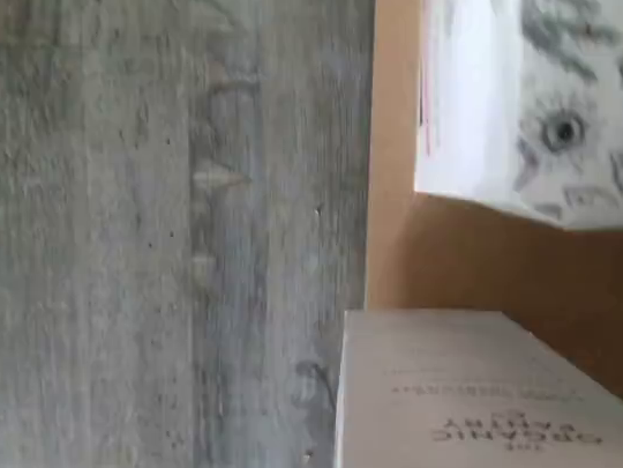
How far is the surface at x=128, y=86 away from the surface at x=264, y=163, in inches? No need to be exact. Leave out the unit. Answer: 3
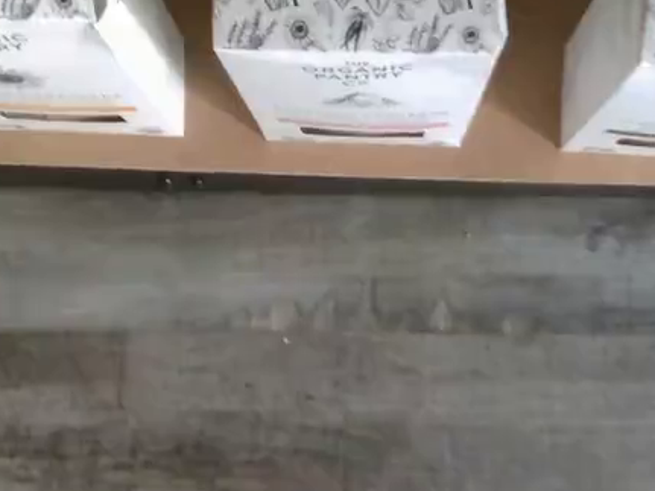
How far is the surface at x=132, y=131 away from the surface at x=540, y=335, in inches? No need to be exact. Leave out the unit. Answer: 12
